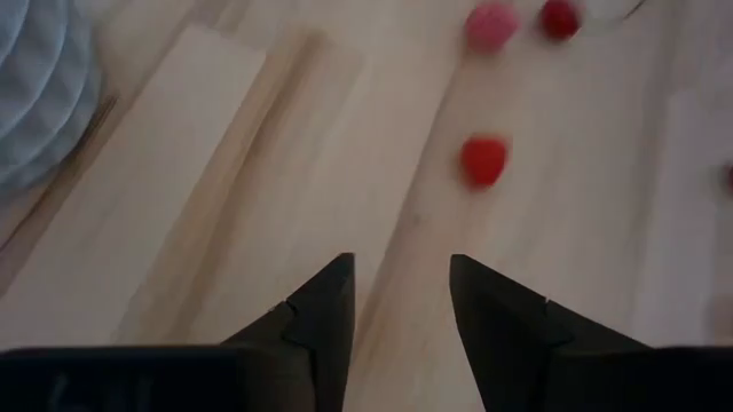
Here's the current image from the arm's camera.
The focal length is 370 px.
Input: Camera-to-red cherry at [485, 152] range (cm)? Number only.
Output: 18.4
Input: How wide is the red cherry at [485, 152], for grasping purposes (cm)? Number only.
Output: 2.2
